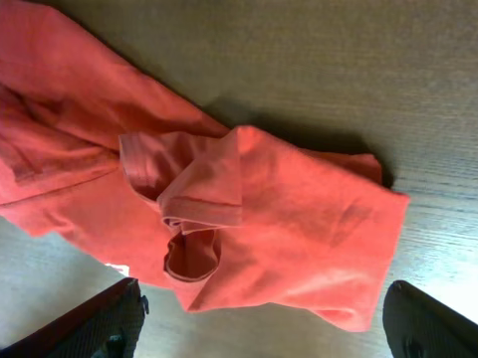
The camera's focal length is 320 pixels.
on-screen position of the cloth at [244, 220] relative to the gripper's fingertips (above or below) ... Above
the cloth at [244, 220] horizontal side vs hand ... Left
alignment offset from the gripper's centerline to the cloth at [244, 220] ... 0.01 metres to the left, then 0.06 metres down
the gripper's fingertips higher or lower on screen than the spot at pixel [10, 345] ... Higher
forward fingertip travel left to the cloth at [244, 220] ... 0.14 metres
